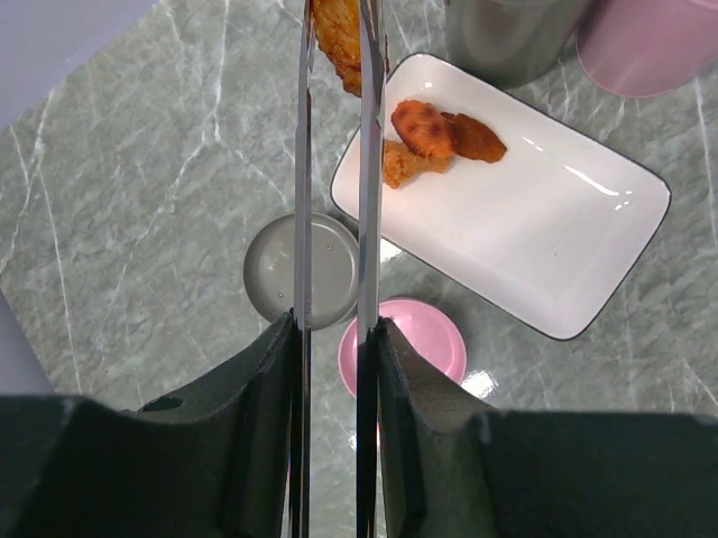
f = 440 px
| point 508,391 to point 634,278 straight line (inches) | 6 |
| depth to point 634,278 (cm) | 38 |
